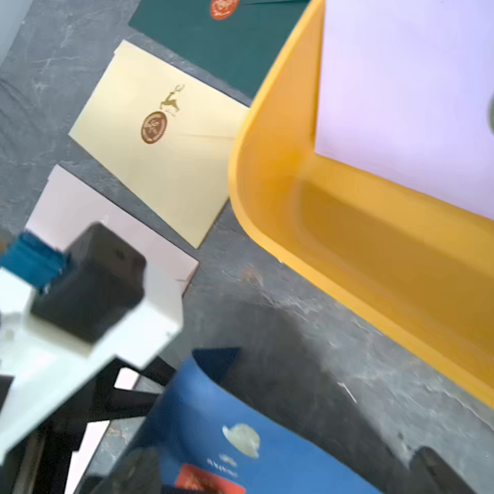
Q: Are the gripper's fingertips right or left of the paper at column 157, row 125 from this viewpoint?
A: right
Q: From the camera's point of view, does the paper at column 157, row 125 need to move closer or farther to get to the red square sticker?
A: closer
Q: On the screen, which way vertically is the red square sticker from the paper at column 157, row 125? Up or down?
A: down
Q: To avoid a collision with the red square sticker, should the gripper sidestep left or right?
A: right
